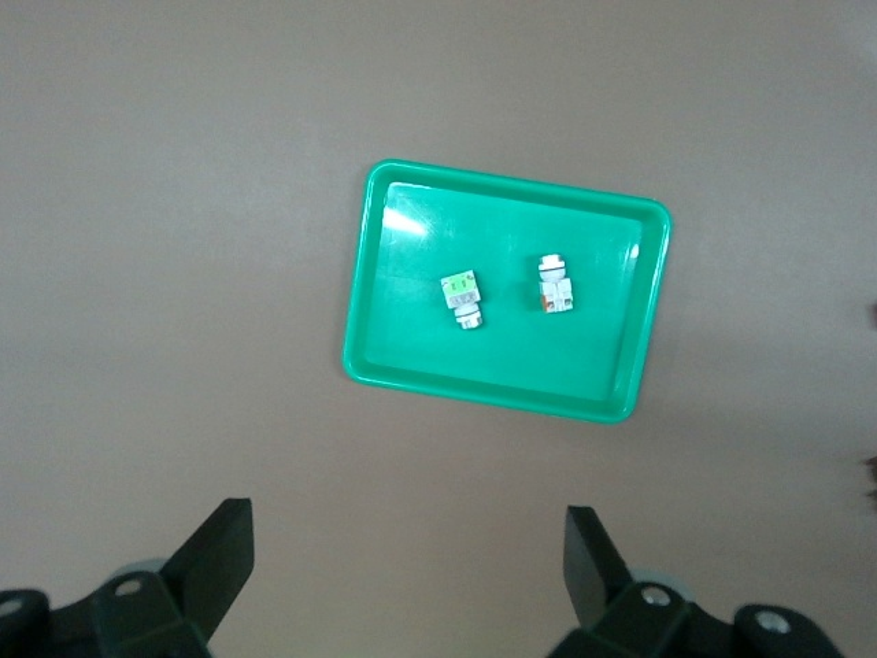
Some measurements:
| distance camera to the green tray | 60.7 cm. |
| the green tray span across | 33.8 cm. |
